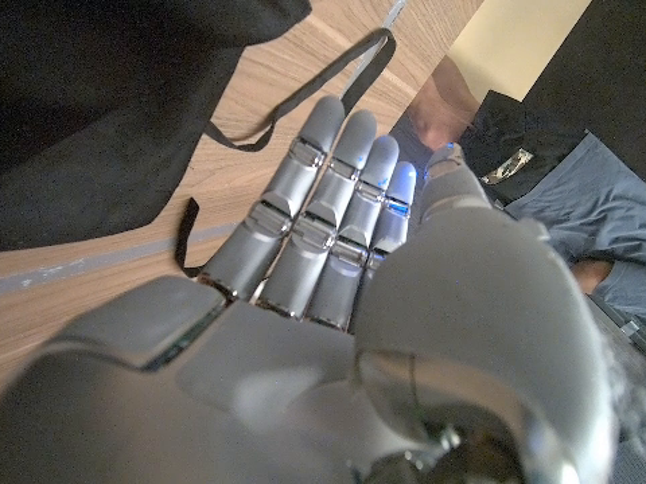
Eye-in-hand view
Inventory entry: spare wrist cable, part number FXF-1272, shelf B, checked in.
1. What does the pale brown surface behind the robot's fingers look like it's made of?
Light wood or wood-effect material
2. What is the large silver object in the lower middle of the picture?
It is a robotic hand with jointed metallic fingers.
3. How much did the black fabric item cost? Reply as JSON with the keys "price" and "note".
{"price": null, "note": "The price can't be told from the photo."}
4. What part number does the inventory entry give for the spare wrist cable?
The part number given is FXF-1272.
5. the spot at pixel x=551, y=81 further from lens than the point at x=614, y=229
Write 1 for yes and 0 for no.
1
